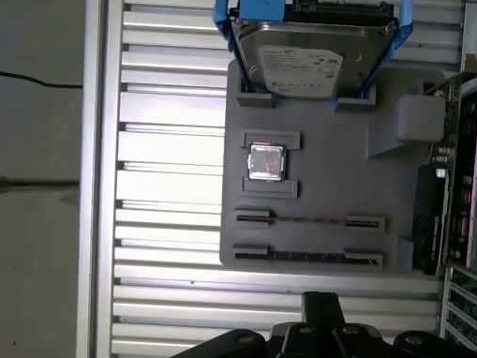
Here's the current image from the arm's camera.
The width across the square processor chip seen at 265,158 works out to 3.5 cm.
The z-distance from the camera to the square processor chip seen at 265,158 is 35.7 cm.
